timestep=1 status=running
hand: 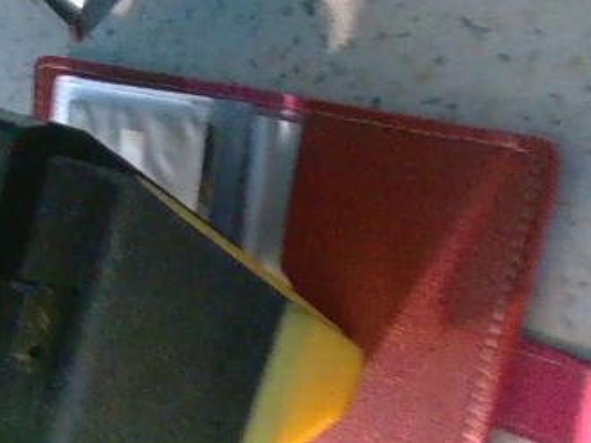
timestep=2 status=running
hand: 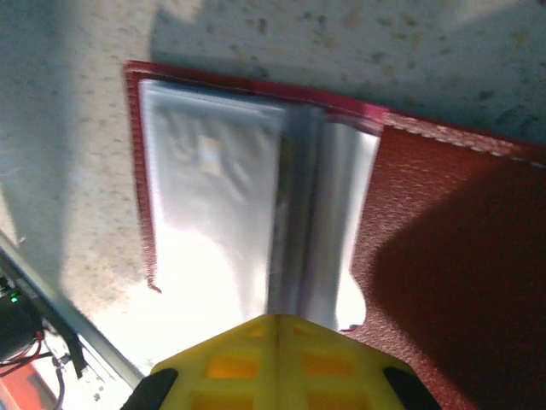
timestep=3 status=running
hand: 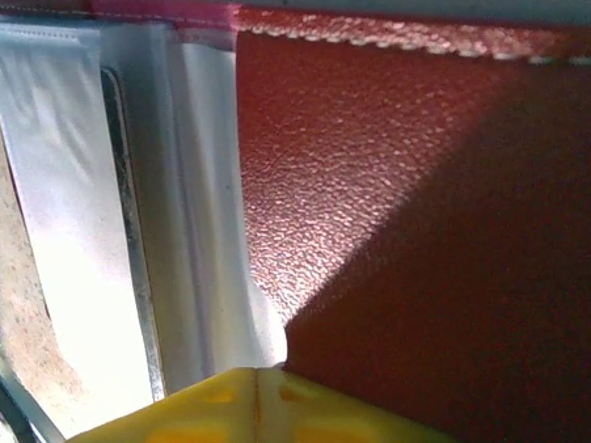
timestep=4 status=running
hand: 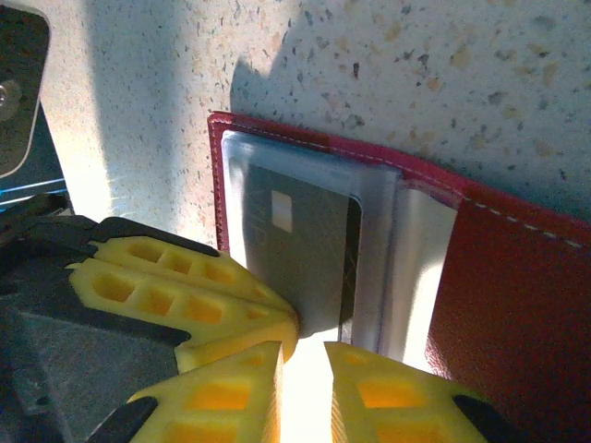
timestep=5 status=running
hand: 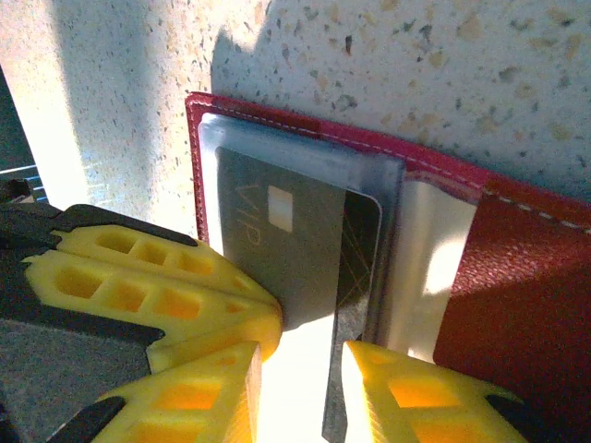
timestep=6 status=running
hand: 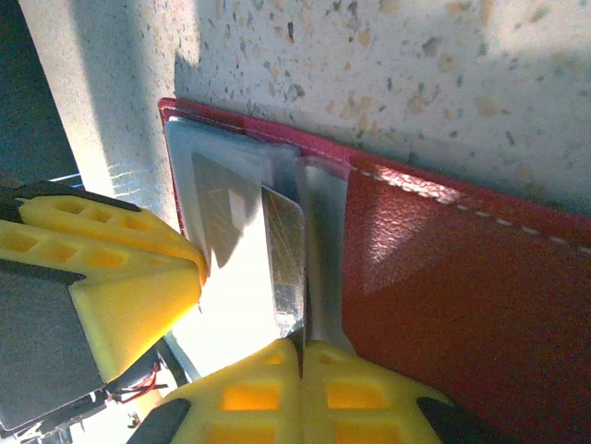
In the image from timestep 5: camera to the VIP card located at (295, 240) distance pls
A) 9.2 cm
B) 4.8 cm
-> A) 9.2 cm
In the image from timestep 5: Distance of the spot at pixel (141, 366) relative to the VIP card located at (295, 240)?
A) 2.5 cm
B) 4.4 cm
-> B) 4.4 cm
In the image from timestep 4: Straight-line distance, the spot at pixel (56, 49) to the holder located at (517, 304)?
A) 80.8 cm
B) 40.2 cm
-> B) 40.2 cm
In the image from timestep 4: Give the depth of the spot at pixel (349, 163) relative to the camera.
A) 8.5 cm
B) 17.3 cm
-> A) 8.5 cm
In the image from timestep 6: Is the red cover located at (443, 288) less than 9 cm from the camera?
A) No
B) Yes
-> B) Yes
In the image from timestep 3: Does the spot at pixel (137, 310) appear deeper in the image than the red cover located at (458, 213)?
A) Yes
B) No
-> A) Yes
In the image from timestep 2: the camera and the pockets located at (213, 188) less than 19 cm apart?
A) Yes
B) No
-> A) Yes
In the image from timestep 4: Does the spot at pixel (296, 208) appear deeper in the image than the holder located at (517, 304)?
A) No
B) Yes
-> B) Yes
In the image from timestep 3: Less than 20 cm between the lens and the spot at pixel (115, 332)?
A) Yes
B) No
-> A) Yes
